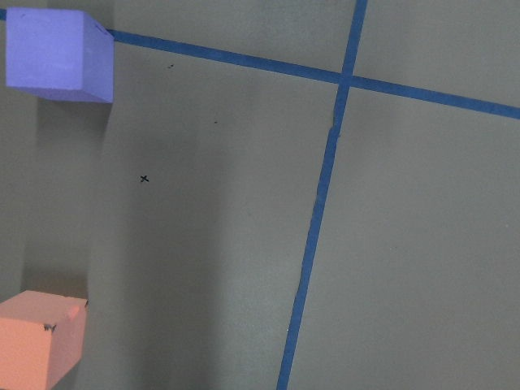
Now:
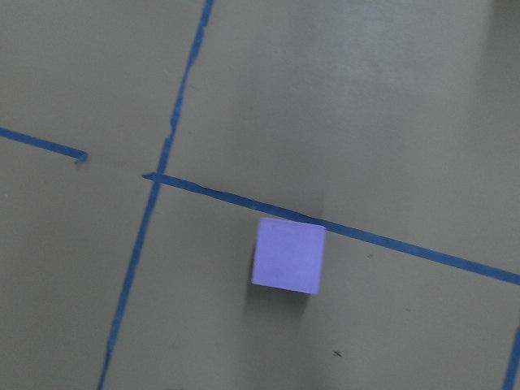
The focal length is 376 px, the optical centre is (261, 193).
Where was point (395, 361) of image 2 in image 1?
[207, 180]
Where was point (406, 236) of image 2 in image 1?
[209, 41]
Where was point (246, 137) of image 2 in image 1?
out of view
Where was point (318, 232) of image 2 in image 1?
[76, 17]
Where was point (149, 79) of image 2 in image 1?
out of view
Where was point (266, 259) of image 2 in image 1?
[18, 55]
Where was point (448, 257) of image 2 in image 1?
[254, 60]
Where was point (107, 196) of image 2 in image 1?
out of view
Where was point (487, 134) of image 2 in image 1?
out of view
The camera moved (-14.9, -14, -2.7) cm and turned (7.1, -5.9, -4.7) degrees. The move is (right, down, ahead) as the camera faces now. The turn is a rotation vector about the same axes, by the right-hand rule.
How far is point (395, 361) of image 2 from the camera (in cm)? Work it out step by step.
Same point in image 1: (207, 180)
Lens distortion: small
Corrected for the turn = (207, 180) rotated by (-7.1, 5.9, 4.7) degrees = (245, 224)
Disparity in x = 245 - 395 = -150 px
Pixels from centre = 245 - 261 = -16 px
Depth = (focal length * move right - pixels from centre * move ahead) / disparity = (376 * (-14.9) - (-16) * (-2.7)) / (-150) = (-5602.4 - 43.2) / (-150) = -5645.6 / (-150) = 37.6 cm
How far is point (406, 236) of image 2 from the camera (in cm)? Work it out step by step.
Same point in image 1: (209, 41)
Lens distortion: small
Corrected for the turn = (209, 41) rotated by (-7.1, 5.9, 4.7) degrees = (259, 92)
Disparity in x = 259 - 406 = -147 px
Pixels from centre = 259 - 261 = -2 px
Depth = (focal length * move right - pixels from centre * move ahead) / disparity = (376 * (-14.9) - (-2) * (-2.7)) / (-147) = (-5602.4 - 5.4) / (-147) = -5607.8 / (-147) = 38.1 cm
